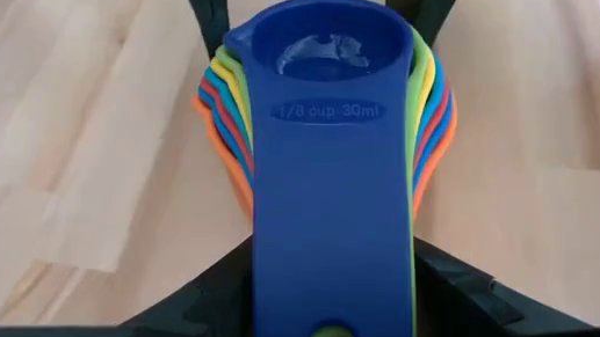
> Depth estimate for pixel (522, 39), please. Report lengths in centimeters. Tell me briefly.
The camera is separated from pixel (522, 39) by 20.9 cm.
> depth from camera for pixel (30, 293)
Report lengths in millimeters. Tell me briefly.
In camera coordinates, pixel (30, 293) has a depth of 159 mm.
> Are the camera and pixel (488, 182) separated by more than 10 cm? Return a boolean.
True
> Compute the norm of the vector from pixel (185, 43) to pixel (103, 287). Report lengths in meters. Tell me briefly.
The vector from pixel (185, 43) to pixel (103, 287) has a length of 0.141 m.
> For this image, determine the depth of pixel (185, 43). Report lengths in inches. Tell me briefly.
The depth of pixel (185, 43) is 8.8 in.
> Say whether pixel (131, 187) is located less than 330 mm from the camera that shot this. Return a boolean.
True
